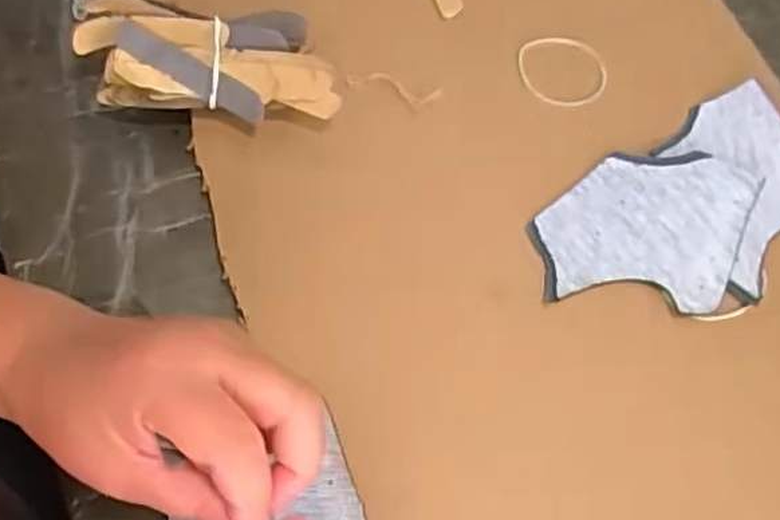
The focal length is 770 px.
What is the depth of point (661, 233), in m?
0.437
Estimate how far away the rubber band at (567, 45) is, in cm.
48.6
